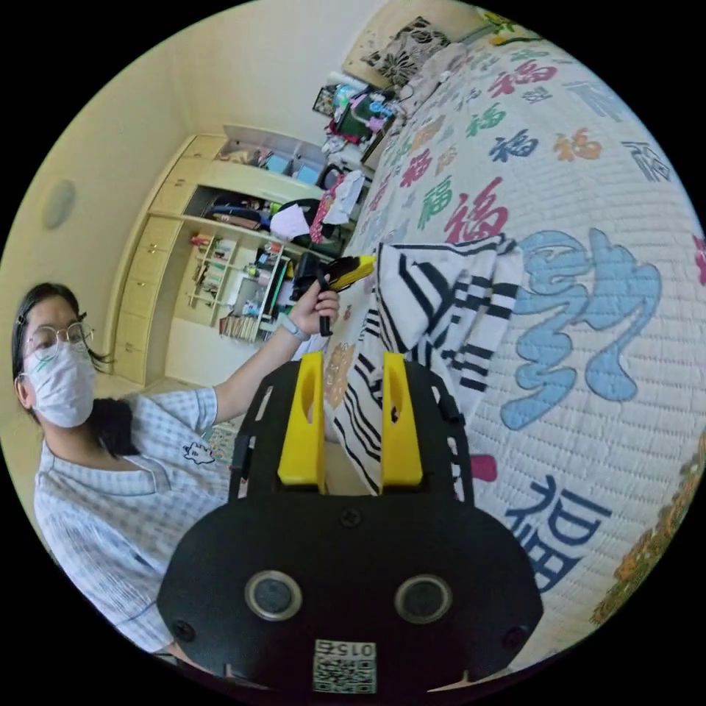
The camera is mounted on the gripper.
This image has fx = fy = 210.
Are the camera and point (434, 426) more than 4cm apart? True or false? true
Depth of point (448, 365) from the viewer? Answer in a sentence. I'd estimate 18.5cm.
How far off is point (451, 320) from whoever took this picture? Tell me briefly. Around 18.5cm.
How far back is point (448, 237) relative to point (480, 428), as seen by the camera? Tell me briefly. Close to 8.1cm.
